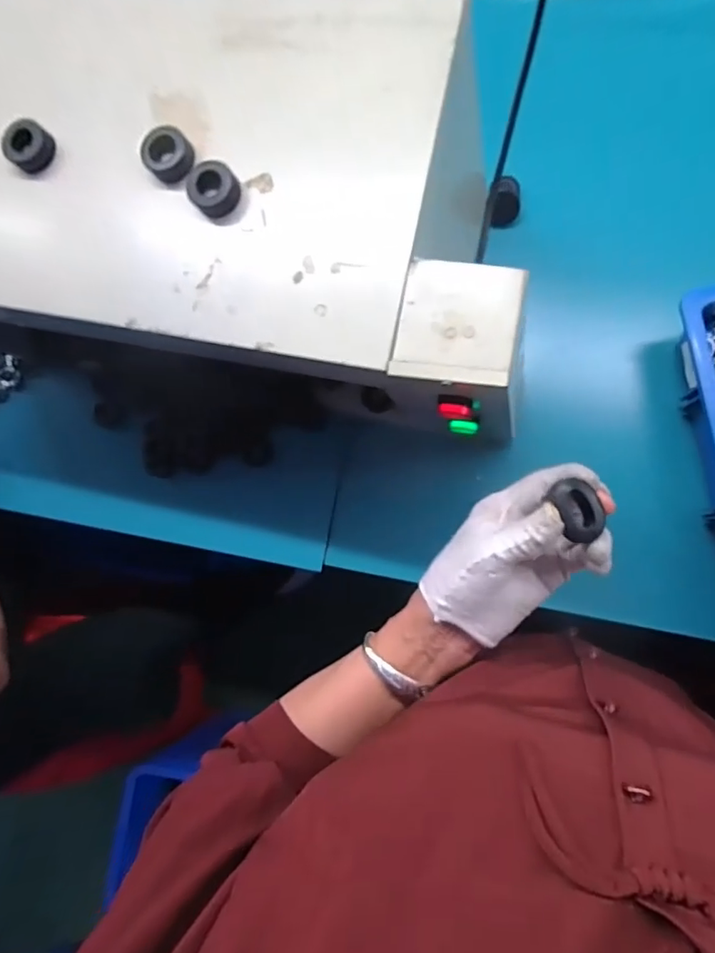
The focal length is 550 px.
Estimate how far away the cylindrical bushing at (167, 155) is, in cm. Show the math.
Edges: (147, 133), (187, 174)
Actual span ≈ 4.4 cm
Span in the image = √((187 - 147)² + (174 - 133)²) = 57 px
Distance = focal length · actual span / span in the image = 550 · 4.4 / 57 = 42.5 cm
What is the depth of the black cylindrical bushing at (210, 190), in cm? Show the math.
Edges: (193, 167), (234, 210)
Actual span ≈ 4.5 cm
Span in the image = √((234 - 193)² + (210 - 167)²) = 59 px
Distance = focal length · actual span / span in the image = 550 · 4.5 / 59 = 41.9 cm
